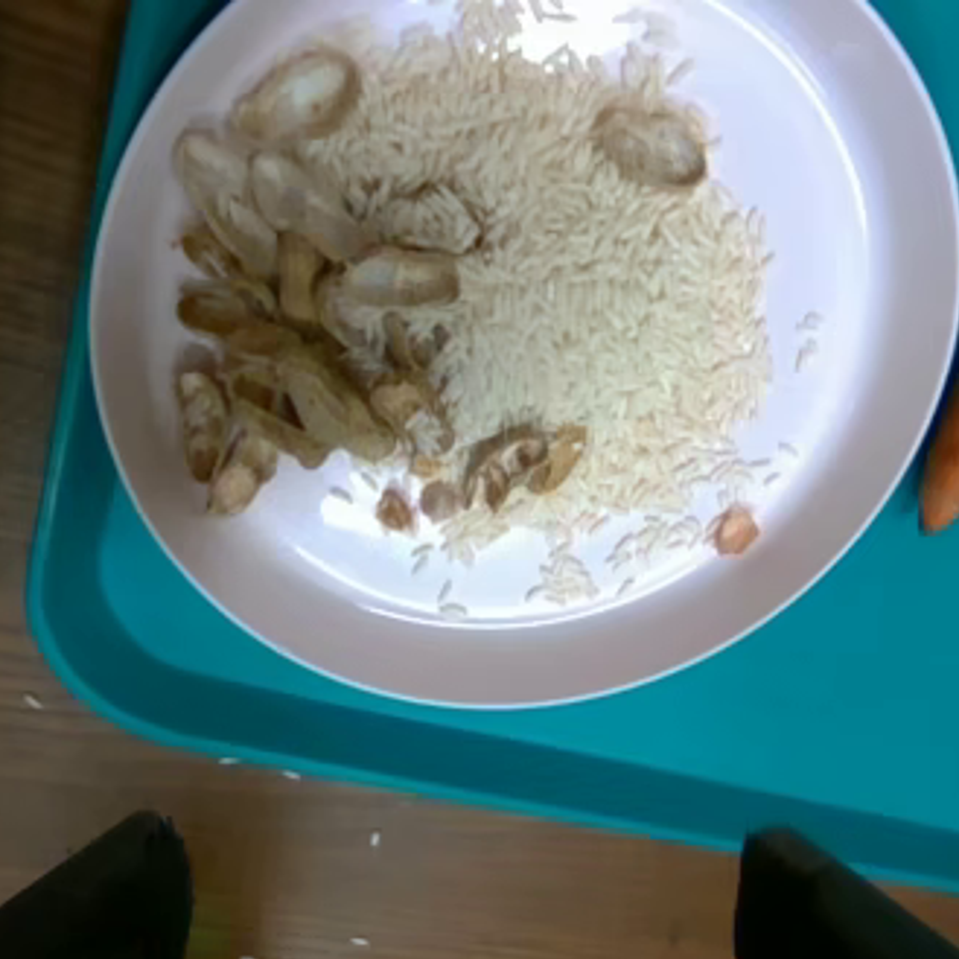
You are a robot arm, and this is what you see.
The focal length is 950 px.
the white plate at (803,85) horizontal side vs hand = Right
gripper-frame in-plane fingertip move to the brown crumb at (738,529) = 7.2 cm right / 3.7 cm down
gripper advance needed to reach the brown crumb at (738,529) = 15.2 cm
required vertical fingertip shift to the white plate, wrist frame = 6.9 cm up
